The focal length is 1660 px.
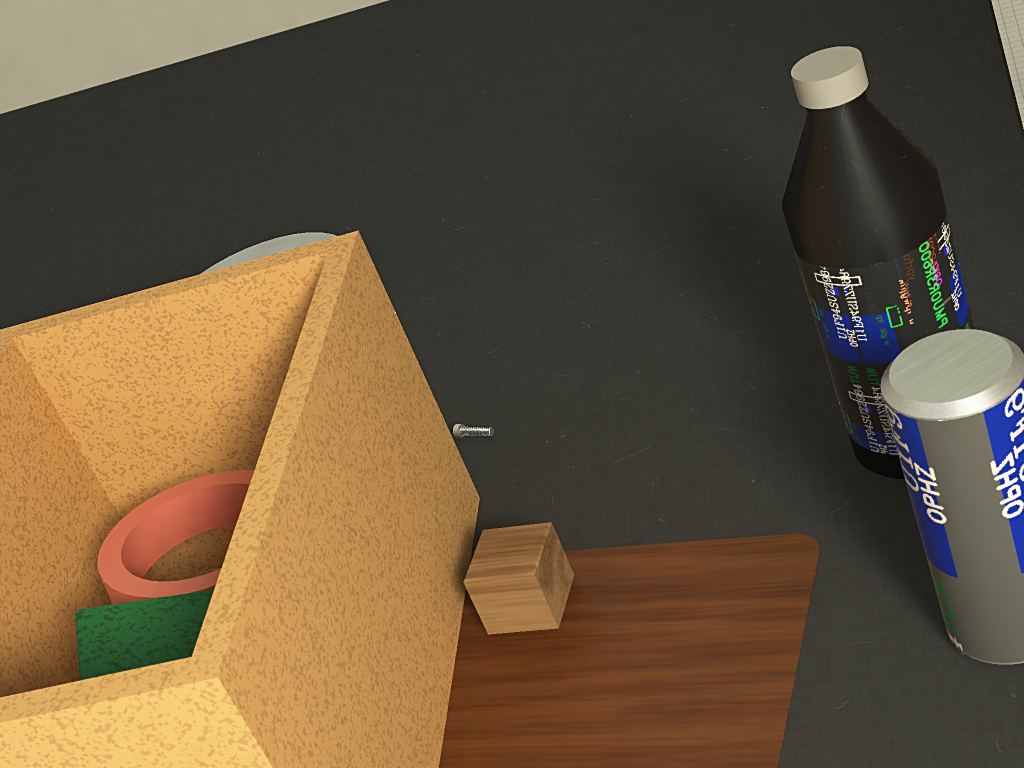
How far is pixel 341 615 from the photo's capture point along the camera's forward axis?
0.664m

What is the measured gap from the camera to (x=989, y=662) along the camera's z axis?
0.665 metres

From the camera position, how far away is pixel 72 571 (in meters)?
0.834

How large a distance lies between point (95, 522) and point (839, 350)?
1.289 ft

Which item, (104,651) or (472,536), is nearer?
(104,651)

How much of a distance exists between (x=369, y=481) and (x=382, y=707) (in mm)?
102

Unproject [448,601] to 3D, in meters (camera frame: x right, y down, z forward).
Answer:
(-0.030, 0.104, 0.794)

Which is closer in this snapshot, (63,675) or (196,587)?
(196,587)

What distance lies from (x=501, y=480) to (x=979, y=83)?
430mm

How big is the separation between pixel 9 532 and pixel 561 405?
0.307 m

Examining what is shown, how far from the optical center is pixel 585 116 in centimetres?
123.4

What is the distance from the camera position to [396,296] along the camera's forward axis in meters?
1.104

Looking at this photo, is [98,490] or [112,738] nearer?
[112,738]

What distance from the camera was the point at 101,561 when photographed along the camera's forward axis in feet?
2.531

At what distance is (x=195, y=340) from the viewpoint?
82.4 cm

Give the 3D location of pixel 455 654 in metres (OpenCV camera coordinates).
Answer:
(-0.027, 0.128, 0.786)

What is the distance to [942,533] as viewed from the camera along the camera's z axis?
0.633 metres
